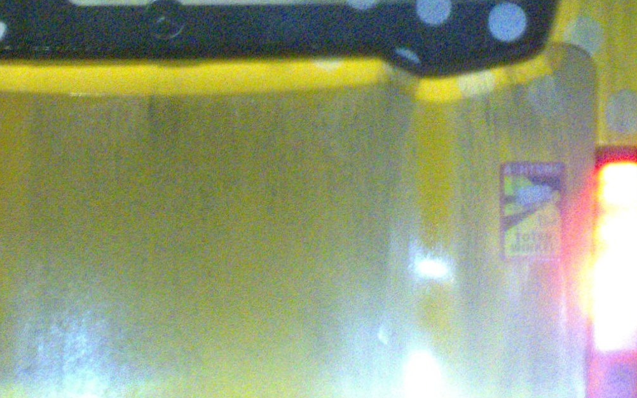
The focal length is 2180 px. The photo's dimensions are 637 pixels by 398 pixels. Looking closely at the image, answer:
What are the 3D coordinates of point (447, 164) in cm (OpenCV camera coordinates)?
(32, -8, 541)

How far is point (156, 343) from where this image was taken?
5364mm

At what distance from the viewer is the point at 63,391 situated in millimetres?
5383

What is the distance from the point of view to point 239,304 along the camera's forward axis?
537 cm

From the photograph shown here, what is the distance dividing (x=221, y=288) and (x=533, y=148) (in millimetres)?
845

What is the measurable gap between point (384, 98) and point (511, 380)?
0.77 meters

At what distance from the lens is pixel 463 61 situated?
5411 mm

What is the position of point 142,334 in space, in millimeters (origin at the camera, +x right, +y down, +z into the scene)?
(-435, 332, 5378)

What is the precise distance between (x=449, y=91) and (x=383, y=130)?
0.20 metres

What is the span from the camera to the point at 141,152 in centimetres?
537

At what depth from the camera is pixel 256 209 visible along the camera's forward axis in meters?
5.37

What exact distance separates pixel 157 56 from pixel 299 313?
28.2 inches

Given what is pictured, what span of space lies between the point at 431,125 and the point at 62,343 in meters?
1.06

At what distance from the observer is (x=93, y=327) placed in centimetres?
536

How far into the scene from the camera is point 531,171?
212 inches

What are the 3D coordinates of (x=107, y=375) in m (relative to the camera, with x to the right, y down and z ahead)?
(-0.52, 0.43, 5.37)

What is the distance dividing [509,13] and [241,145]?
2.44 ft

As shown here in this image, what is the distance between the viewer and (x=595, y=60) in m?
5.40
